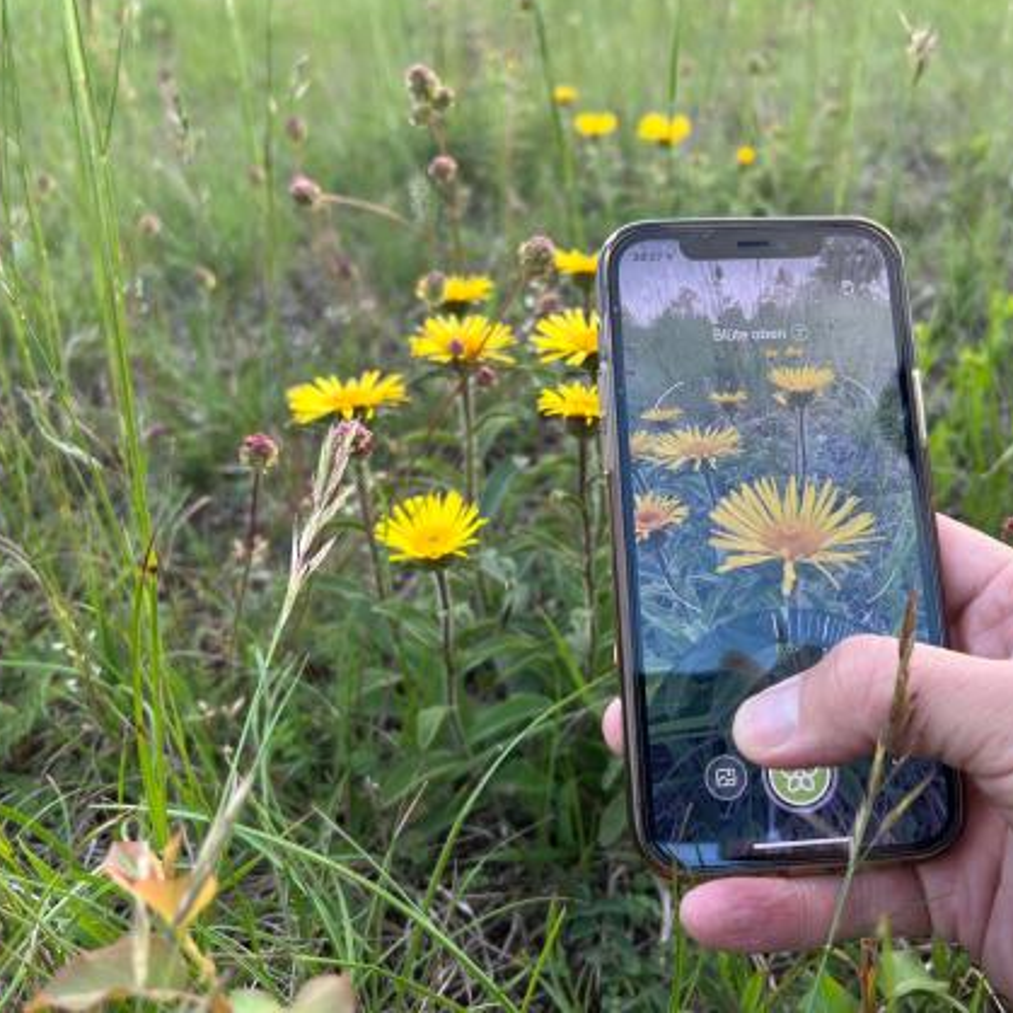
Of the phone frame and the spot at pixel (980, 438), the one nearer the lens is the phone frame.
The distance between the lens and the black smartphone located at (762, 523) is 39 cm.
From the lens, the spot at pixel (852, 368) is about 40 cm away.
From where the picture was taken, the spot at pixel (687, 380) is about 39 cm away.
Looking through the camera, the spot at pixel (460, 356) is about 41 cm away.
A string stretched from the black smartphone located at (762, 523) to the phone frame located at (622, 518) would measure 3 cm.
